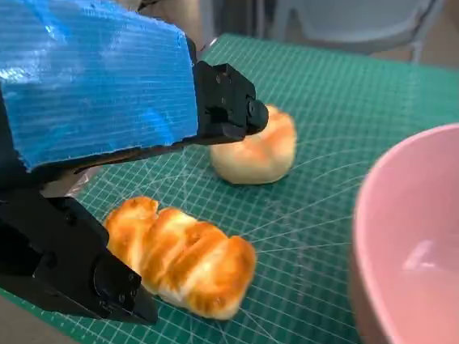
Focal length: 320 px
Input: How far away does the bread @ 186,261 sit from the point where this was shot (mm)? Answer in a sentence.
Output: In this image, the depth of the bread @ 186,261 is roughly 193 mm.
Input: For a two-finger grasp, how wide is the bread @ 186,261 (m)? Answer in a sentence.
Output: The breadth of the bread @ 186,261 is about 0.054 m.
